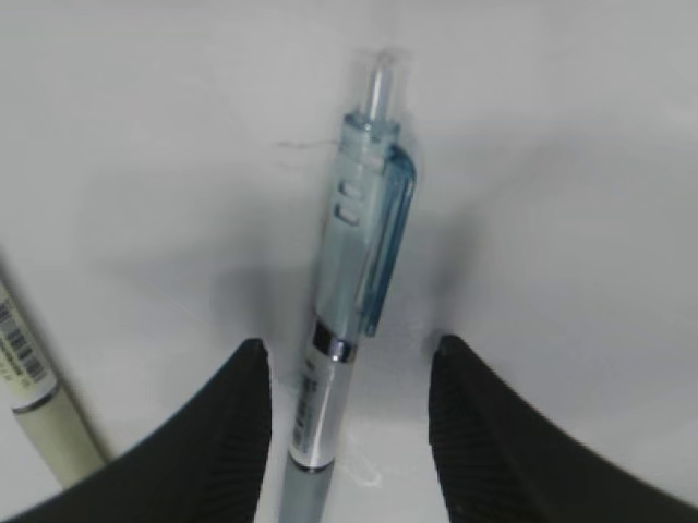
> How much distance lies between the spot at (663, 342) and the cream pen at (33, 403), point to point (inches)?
roughly 5.8 inches
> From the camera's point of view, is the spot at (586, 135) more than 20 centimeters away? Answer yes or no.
No
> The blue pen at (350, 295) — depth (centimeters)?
The depth is 11.1 centimeters.
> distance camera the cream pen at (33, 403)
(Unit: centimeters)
It's 12.9 centimeters away.
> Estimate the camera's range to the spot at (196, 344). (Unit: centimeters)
13.1 centimeters from the camera.
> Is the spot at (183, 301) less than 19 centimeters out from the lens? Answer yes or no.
Yes
